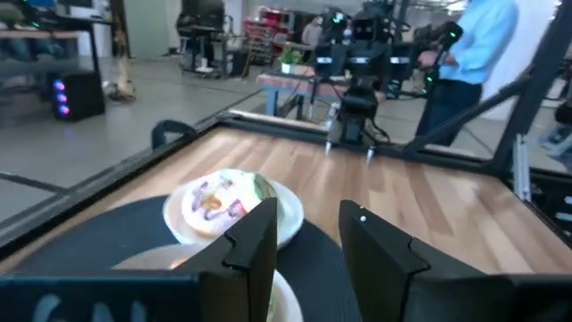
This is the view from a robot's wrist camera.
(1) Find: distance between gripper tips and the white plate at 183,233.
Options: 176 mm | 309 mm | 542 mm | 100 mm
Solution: 309 mm
